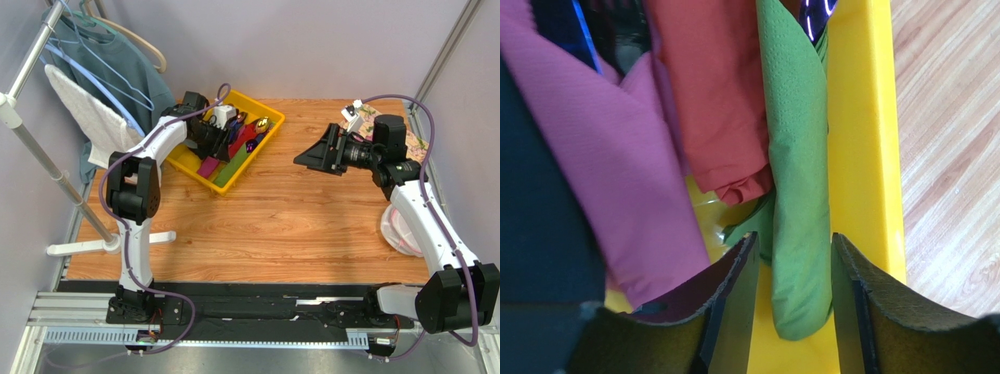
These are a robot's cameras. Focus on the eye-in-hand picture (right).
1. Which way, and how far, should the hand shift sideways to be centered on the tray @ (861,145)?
right 31 millimetres
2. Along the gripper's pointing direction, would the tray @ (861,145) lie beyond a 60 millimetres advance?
nope
